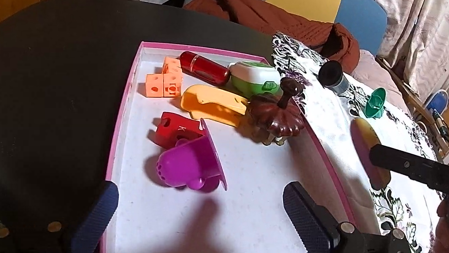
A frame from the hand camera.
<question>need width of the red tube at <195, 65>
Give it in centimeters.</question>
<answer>approx. 3cm</answer>
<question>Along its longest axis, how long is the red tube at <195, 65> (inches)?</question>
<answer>approx. 3in</answer>
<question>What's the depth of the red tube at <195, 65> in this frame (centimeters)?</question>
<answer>approx. 27cm</answer>
